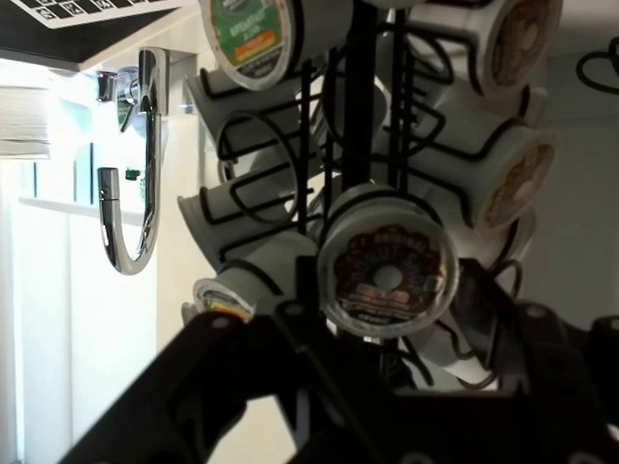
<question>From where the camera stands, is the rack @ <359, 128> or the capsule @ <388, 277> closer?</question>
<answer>That's the capsule.</answer>
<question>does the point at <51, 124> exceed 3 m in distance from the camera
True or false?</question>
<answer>false</answer>
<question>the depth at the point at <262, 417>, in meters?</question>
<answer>Around 0.925 m.</answer>
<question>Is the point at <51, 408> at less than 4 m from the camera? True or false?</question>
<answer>true</answer>
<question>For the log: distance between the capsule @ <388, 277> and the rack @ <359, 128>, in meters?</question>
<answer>roughly 0.096 m</answer>
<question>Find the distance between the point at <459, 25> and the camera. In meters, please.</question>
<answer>Its depth is about 0.182 m.</answer>
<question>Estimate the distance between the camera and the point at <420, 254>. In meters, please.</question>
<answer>0.155 m or so.</answer>
